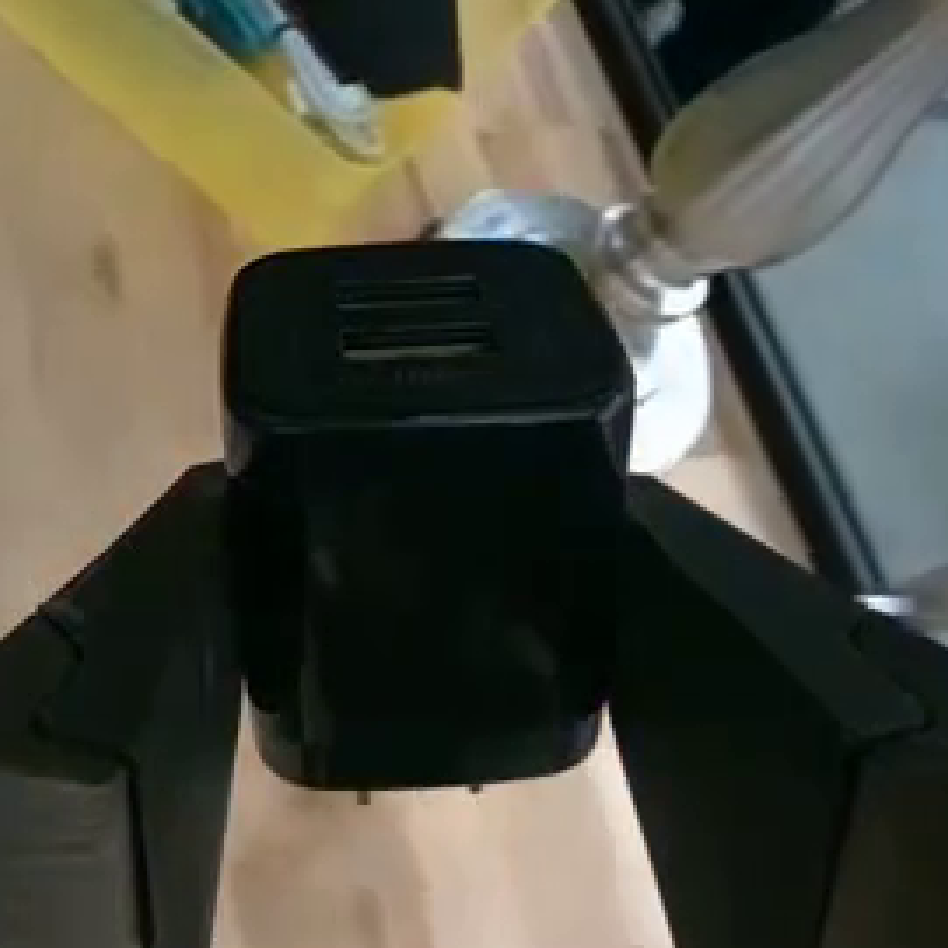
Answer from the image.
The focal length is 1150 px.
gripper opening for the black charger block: 1.2 inches
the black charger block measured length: 1.9 inches
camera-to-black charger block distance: 3.4 inches
